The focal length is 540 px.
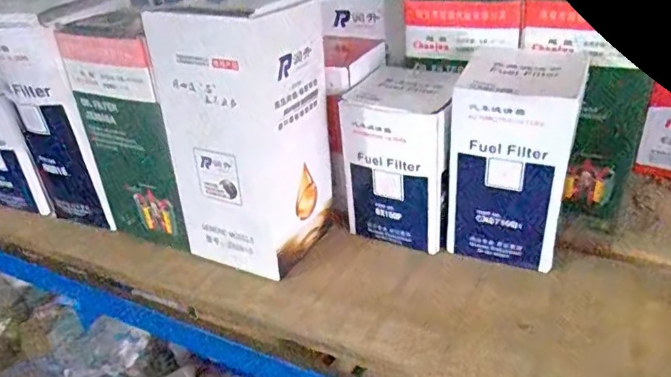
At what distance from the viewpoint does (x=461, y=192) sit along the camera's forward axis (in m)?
0.43

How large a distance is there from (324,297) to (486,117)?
184 mm

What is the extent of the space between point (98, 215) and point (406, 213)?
12.31 inches

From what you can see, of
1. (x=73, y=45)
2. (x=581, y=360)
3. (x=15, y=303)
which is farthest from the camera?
(x=15, y=303)

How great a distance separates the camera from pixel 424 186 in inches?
17.39

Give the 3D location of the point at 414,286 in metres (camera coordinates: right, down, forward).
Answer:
(0.064, 0.080, 0.438)

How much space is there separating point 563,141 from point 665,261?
0.526 feet

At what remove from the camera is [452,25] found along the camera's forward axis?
1.489 ft

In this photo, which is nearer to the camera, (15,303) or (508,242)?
(508,242)

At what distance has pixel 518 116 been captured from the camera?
380 millimetres

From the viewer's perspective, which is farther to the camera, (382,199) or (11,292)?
(11,292)

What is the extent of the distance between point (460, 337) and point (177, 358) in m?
0.69

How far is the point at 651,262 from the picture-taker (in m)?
0.45

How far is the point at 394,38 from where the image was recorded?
0.50 metres

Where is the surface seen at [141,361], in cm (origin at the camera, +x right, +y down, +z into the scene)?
(-34.1, 30.3, 94.9)

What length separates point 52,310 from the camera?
3.090 ft

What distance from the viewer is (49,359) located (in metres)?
0.92

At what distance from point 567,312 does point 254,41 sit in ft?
0.98

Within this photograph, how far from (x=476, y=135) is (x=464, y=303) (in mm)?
130

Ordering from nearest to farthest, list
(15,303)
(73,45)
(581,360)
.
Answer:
(581,360) → (73,45) → (15,303)

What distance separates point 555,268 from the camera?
441mm

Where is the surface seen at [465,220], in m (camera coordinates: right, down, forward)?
(0.107, 0.026, 0.447)
